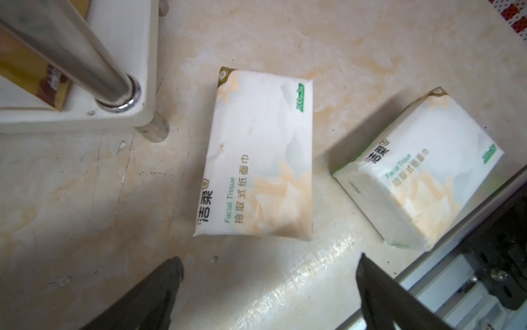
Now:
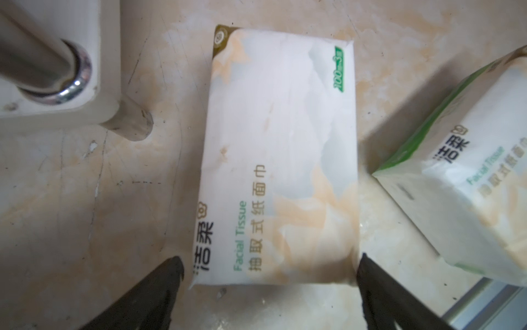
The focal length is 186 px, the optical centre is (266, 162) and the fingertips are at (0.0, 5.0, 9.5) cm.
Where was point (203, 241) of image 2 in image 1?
[205, 203]
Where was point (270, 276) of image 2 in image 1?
[248, 228]
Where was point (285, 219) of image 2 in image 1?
[260, 190]
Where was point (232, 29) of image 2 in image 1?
[231, 70]
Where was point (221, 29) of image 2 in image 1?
[224, 69]
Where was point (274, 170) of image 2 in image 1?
[254, 159]
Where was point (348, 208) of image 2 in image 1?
[303, 187]
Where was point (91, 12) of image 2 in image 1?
[142, 56]
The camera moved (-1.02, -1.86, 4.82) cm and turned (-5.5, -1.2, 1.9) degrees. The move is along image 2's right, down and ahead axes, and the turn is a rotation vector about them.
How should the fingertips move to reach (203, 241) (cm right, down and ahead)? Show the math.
Match in image 1: (205, 203)
Lens distortion: small
Corrected for the turn = (205, 203) rotated by (5.5, 1.2, -1.9) degrees = (211, 186)
Disparity in y = 186 - 241 = -55 px
Pixels from centre = 186 - 162 = 24 px
Depth = (focal length * move down - pixels from centre * move ahead) / disparity = (186 * (-1.86) - 24 * 4.82) / (-55) = (-345.96 - 115.68) / (-55) = -461.64 / (-55) = 8.4 cm
Right of the camera ≈ -2.8 cm
Down from the camera ≈ 3.3 cm
Offset = (right, down, depth) - fingertips = (-2.8, 3.3, 8.4) - (0.0, 5.0, 9.5) = (-2.8, -1.7, -1.1) cm
If I closed now, would that point be between the fingertips? no
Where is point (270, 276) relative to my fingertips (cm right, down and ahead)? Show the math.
Match in image 1: (248, 228)
Lens distortion: small
Corrected for the turn = (248, 228) rotated by (5.5, 1.2, -1.9) degrees = (254, 209)
Disparity in y = 209 - 276 = -67 px
Pixels from centre = 209 - 162 = 47 px
Depth = (focal length * move down - pixels from centre * move ahead) / disparity = (186 * (-1.86) - 47 * 4.82) / (-67) = (-345.96 - 226.54) / (-67) = -572.5 / (-67) = 8.5 cm
Right of the camera ≈ 0.2 cm
Down from the camera ≈ 4.9 cm
Offset = (right, down, depth) - fingertips = (0.2, 4.9, 8.5) - (0.0, 5.0, 9.5) = (0.2, -0.1, -1.0) cm
If I closed now, would that point be between the fingertips? yes
